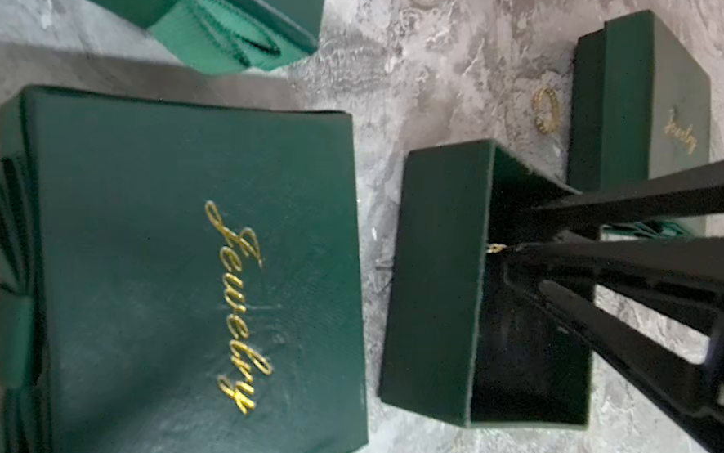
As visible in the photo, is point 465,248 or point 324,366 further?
point 465,248

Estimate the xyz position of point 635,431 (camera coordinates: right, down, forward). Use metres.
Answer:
(0.148, 0.106, 0.343)

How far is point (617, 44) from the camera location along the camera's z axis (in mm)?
276

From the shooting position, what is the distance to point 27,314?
0.290 ft

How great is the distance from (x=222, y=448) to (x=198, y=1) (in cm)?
8.6

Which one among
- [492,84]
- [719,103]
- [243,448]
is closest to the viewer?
[243,448]

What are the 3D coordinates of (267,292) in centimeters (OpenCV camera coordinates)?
(-2.2, 1.4, 12.4)

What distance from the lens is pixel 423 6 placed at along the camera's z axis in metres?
0.204

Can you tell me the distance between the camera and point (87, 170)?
9.4 cm

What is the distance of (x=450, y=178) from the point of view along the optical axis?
0.181m

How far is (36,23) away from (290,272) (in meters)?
0.076

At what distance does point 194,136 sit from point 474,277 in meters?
0.094

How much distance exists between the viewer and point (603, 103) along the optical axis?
0.274 metres

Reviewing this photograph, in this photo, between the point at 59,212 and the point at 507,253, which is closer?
the point at 59,212

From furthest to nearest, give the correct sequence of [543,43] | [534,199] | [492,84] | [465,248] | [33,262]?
[543,43] → [492,84] → [534,199] → [465,248] → [33,262]

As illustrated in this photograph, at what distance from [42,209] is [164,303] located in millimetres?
29

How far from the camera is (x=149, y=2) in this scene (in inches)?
3.79

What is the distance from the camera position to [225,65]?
11.4cm

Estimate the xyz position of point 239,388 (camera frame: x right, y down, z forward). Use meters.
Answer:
(-0.027, 0.033, 0.118)

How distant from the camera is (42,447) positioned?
0.090 m

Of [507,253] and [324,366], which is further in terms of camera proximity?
[507,253]

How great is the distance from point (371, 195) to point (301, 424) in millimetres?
76

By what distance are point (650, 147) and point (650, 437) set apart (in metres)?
0.182
